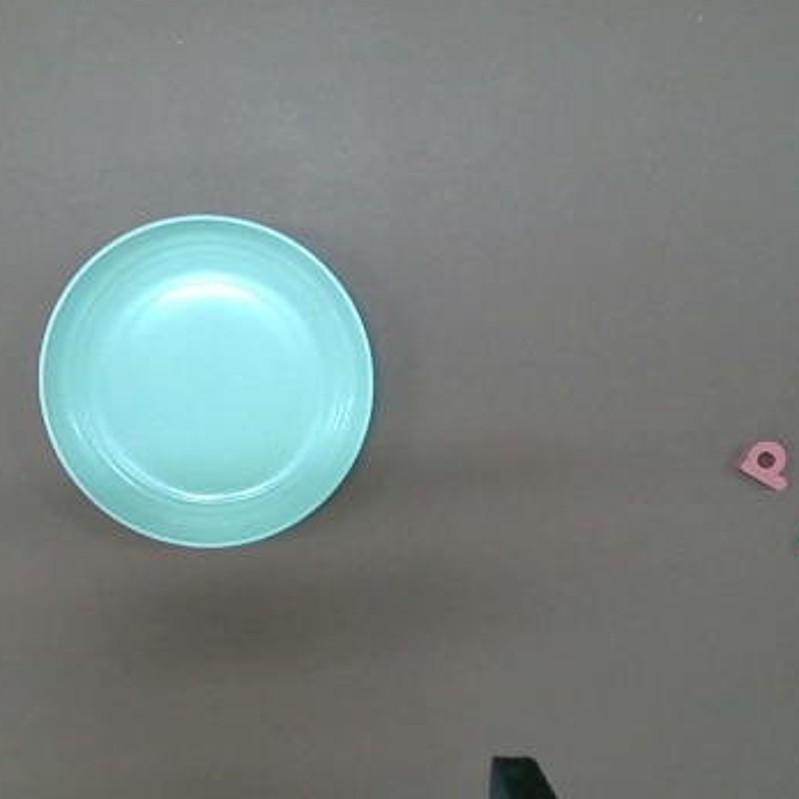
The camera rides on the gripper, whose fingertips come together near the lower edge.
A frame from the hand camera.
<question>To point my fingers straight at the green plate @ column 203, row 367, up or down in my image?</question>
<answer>up</answer>
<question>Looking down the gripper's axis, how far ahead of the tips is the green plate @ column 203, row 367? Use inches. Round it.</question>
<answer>about 15 in</answer>
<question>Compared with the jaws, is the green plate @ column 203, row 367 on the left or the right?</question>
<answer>left</answer>
